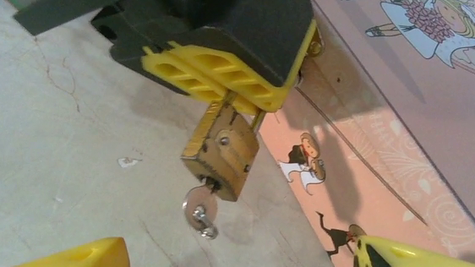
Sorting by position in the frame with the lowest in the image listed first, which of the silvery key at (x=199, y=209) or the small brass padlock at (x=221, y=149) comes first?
the silvery key
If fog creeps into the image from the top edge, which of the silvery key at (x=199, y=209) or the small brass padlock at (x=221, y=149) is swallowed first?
the small brass padlock
